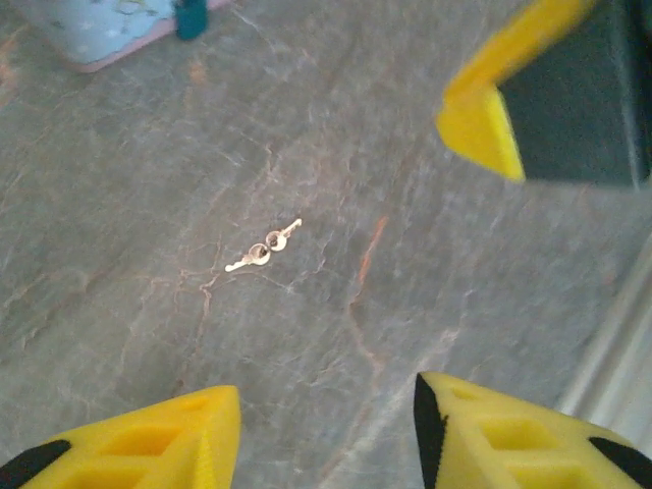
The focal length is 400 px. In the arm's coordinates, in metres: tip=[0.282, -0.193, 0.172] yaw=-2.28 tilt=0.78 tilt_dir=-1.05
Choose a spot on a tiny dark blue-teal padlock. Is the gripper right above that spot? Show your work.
Tiny dark blue-teal padlock: pixel (194, 25)
Going straight down, the gripper lands at: (244, 373)
Offset right in the image: about -0.047 m
Offset up in the image: about 0.231 m
Image right, in the arm's axes = (cos(yaw), sin(yaw)) = (cos(-2.28), sin(-2.28)) = (-0.651, -0.759)
Image up, in the arm's axes = (-sin(yaw), cos(yaw)) = (0.759, -0.651)
Move = offset right * image right + offset up * image up = -0.047 * (-0.651, -0.759) + 0.231 * (0.759, -0.651) = (0.206, -0.115) m
New position = tip + move = (0.282, -0.193) + (0.206, -0.115) = (0.488, -0.308) m
Distance to move = sqrt(0.206^2 + (-0.115)^2) = 0.236 m
Lined up (within 0.02 m)? 0.236 >= 0.02, so no
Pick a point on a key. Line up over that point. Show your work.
Key: pixel (259, 252)
Going straight down, the gripper lands at: (244, 373)
Offset right in the image: about 0.006 m
Offset up in the image: about 0.075 m
Image right, in the arm's axes = (cos(yaw), sin(yaw)) = (cos(-2.28), sin(-2.28)) = (-0.651, -0.759)
Image up, in the arm's axes = (-sin(yaw), cos(yaw)) = (0.759, -0.651)
Move = offset right * image right + offset up * image up = 0.006 * (-0.651, -0.759) + 0.075 * (0.759, -0.651) = (0.053, -0.053) m
New position = tip + move = (0.282, -0.193) + (0.053, -0.053) = (0.335, -0.246) m
Distance to move = sqrt(0.053^2 + (-0.053)^2) = 0.075 m
Lined up already (within 0.02 m)? 0.075 >= 0.02, so no
